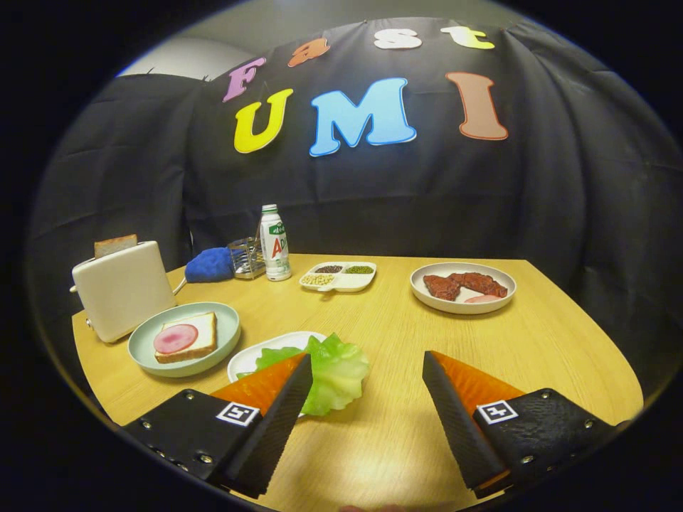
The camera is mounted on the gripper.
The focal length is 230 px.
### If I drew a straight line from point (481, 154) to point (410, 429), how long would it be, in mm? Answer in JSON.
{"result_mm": 728}

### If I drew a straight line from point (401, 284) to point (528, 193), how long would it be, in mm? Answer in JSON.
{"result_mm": 497}

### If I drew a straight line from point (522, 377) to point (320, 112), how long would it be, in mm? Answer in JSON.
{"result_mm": 958}

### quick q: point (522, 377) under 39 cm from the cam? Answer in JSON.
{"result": true}

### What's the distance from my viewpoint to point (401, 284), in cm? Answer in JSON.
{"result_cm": 46.2}

